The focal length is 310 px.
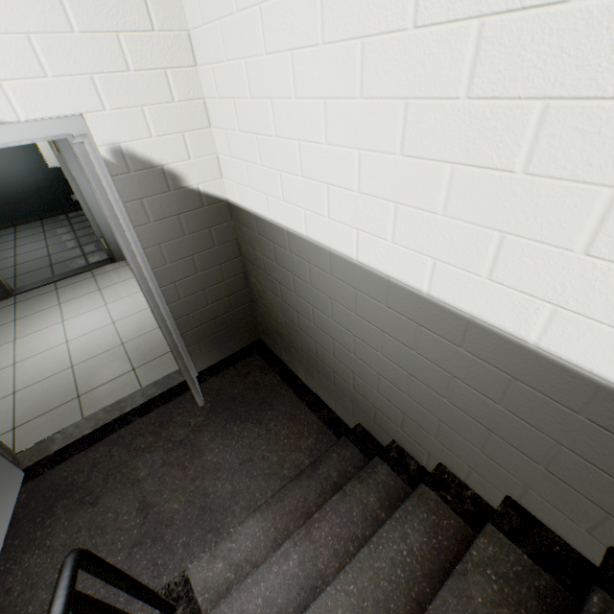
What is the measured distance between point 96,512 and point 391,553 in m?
1.97

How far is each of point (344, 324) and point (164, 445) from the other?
178 cm

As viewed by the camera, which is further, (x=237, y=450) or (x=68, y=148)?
(x=68, y=148)

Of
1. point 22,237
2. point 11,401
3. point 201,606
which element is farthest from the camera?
point 22,237

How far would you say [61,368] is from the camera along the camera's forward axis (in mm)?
3211

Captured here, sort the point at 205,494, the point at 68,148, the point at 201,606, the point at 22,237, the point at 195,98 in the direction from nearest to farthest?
1. the point at 201,606
2. the point at 195,98
3. the point at 205,494
4. the point at 68,148
5. the point at 22,237

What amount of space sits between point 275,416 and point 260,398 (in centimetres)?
24

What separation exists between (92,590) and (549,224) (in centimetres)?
280

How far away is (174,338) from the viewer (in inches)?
87.4

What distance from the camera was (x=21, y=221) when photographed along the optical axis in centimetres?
692

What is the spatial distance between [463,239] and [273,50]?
46.0 inches

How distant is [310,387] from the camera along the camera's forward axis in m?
2.77

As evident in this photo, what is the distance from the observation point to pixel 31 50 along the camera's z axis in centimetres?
149

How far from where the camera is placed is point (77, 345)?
11.4ft

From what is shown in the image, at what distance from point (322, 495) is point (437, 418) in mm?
906

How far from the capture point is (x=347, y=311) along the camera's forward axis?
177 cm

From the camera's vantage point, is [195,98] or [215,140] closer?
[195,98]

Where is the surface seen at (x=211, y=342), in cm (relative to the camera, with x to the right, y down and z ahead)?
(-92, 35, 296)

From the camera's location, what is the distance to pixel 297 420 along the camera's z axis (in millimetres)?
2525

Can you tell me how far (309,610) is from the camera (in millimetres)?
1254

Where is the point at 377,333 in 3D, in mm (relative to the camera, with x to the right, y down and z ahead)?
(375, 140, 1633)

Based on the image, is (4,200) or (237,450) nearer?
(237,450)

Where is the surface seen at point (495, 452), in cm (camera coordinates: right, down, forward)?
(82, 63, 133)
